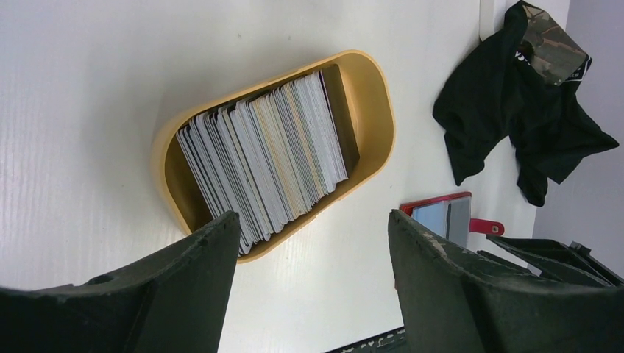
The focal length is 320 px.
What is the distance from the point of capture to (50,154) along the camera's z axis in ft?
0.556

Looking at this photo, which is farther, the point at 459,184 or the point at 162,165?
the point at 459,184

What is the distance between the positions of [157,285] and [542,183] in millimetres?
654

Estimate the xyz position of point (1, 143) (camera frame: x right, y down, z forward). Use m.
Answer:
(-0.158, -0.017, 0.158)

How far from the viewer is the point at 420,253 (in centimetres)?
10.2

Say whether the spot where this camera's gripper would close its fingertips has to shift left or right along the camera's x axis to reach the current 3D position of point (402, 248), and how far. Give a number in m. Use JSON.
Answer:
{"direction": "right", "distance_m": 0.035}

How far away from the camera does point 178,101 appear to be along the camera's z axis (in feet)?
0.678

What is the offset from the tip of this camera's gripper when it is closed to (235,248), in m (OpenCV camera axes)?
(-0.034, 0.012, -0.010)

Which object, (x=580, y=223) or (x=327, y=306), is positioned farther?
(x=580, y=223)

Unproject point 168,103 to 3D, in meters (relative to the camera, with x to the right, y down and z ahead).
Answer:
(-0.095, -0.047, 0.203)

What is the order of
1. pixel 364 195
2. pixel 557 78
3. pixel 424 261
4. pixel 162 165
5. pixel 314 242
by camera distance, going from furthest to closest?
1. pixel 557 78
2. pixel 364 195
3. pixel 314 242
4. pixel 162 165
5. pixel 424 261

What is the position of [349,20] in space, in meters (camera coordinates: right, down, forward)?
(0.030, -0.143, 0.288)

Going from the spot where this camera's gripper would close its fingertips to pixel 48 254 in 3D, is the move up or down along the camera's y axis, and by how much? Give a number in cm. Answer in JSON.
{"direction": "down", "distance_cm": 2.4}

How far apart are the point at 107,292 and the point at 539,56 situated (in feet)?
1.814

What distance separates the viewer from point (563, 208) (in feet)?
2.223

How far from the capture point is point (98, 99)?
0.180 metres

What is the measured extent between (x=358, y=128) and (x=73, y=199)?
220mm

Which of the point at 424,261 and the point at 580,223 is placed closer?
the point at 424,261

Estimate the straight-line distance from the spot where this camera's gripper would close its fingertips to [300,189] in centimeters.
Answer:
7.6

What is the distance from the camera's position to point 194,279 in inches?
3.66

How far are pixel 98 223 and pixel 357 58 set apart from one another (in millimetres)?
210

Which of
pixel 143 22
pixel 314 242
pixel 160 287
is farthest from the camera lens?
pixel 314 242

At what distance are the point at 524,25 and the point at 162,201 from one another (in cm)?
47.9

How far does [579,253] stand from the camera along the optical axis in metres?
0.349

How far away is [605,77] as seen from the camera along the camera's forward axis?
0.637 meters

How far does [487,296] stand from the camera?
0.205ft

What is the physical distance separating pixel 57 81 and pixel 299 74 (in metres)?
0.139
